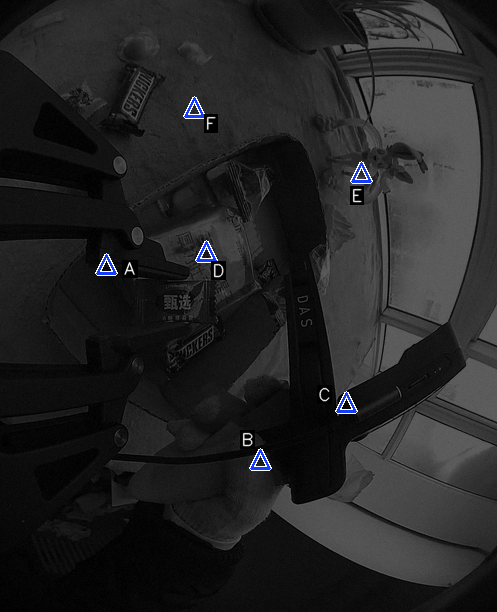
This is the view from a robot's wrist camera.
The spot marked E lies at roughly 32.7 cm from the camera.
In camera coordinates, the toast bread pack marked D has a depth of 18.4 cm.
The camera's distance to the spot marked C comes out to 9.3 cm.
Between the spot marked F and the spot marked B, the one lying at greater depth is the spot marked F.
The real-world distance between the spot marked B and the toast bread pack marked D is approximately 15.0 cm.
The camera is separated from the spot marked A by 6.9 cm.
